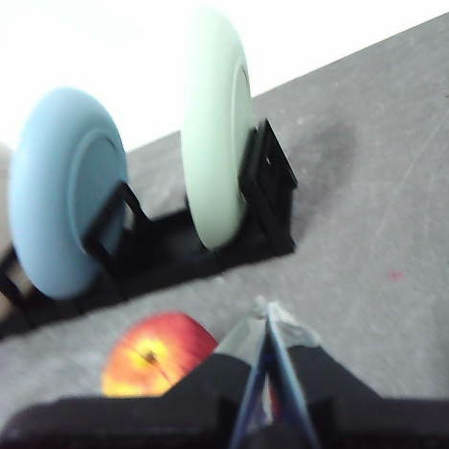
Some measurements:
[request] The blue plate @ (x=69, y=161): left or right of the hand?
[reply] Easy: left.
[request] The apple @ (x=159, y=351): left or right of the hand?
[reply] Easy: left.
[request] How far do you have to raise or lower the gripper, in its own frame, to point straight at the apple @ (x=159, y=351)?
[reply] 3.4 in down in the tool frame.
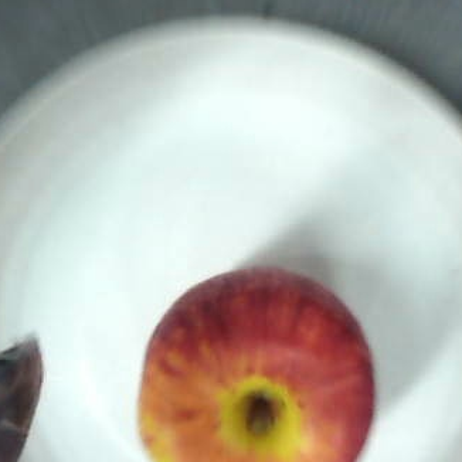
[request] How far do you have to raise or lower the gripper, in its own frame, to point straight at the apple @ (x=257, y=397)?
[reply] 1.1 in down in the tool frame.
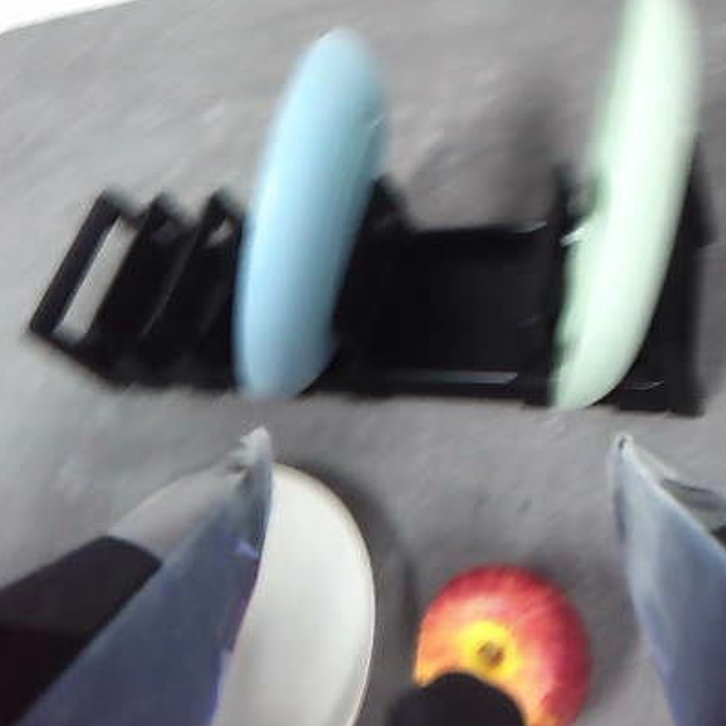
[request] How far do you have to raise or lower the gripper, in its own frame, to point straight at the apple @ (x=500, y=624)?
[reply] 6.5 in down in the tool frame.
